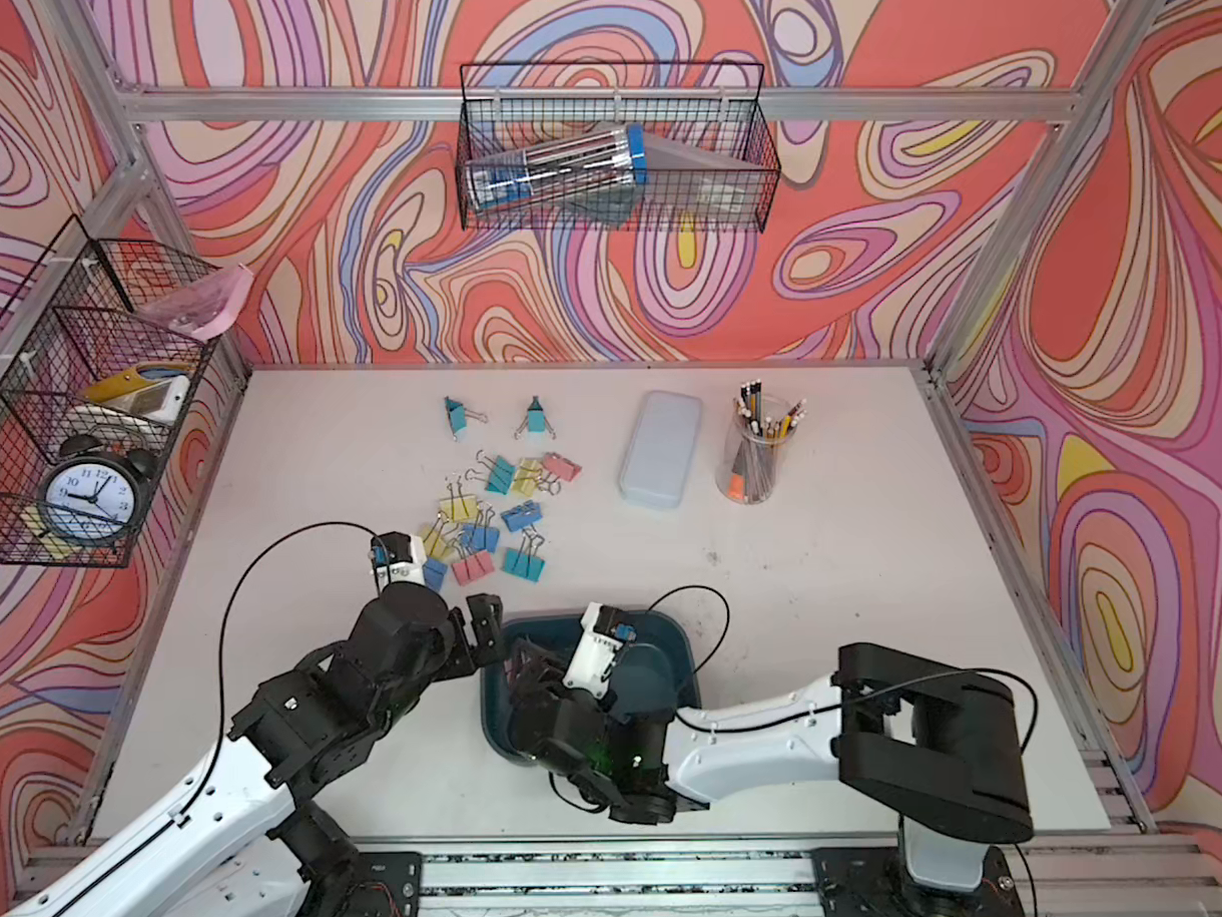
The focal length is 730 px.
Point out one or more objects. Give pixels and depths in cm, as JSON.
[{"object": "yellow white box in basket", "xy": [159, 394], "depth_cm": 75.2}, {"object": "clear pen cup", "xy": [759, 429], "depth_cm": 93.3}, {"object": "black alarm clock", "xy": [90, 498], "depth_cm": 68.6}, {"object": "pink item in basket", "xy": [203, 308], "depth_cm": 78.6}]
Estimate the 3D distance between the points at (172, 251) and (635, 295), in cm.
65.4
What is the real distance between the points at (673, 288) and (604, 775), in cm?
75.5
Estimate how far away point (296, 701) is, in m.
0.54
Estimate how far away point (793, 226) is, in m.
1.07
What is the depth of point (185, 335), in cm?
78.7
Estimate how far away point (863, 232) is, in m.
1.08
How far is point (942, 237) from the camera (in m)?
1.09
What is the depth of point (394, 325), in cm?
120.4
